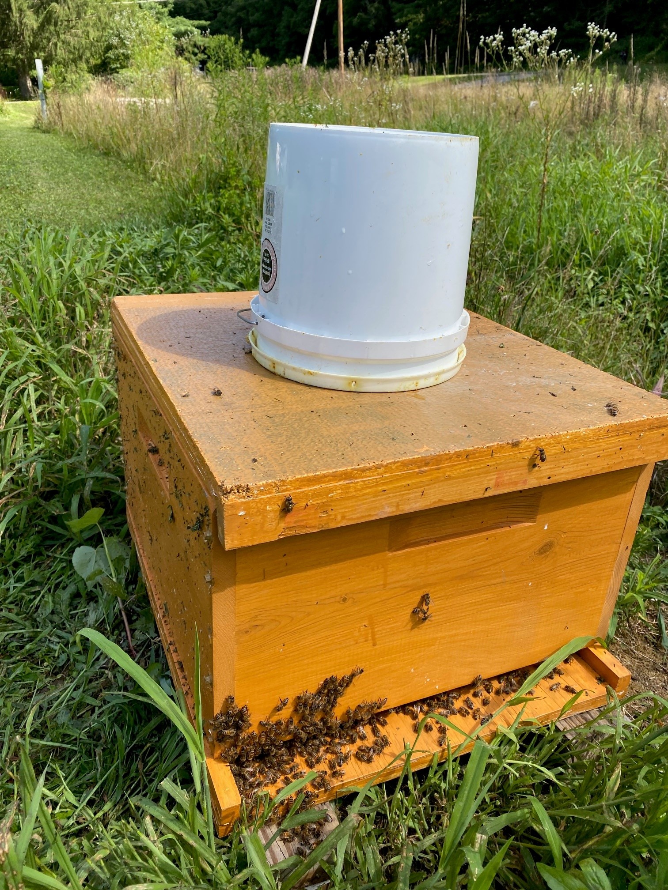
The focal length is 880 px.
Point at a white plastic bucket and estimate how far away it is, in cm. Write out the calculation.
Pixel: (365, 257)
Edge pixels: (352, 388), (376, 129)
Size in the image = √((376 - 352)² + (388 - 129)²) = 260 px
Physical size ≈ 24.2 cm
Depth = focal length × physical size / size in the image = 880 × 24.2 / 260 = 81.9 cm
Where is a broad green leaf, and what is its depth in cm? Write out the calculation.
Pixel: (149, 688)
Edge pixels: (90, 627), (202, 761)
Size in the image = √((202 - 90)² + (761 - 627)²) = 175 px
Physical size ≈ 15.2 cm
Depth = focal length × physical size / size in the image = 880 × 15.2 / 175 = 76.4 cm
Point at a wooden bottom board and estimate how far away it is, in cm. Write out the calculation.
Pixel: (402, 728)
Edge pixels: (191, 707), (626, 689)
Size in the image = √((626 - 191)² + (707 - 689)²) = 435 px
Physical size ≈ 45.3 cm
Depth = focal length × physical size / size in the image = 880 × 45.3 / 435 = 91.6 cm
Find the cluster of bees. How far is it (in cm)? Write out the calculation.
Pixel: (341, 733)
Edge pixels: (221, 756), (563, 674)
Size in the image = √((563 - 221)² + (756 - 674)²) = 352 px
Physical size ≈ 34.0 cm
Depth = focal length × physical size / size in the image = 880 × 34.0 / 352 = 85.0 cm
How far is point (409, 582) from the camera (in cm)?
83.4
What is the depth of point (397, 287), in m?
0.812
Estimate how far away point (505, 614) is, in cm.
91.9
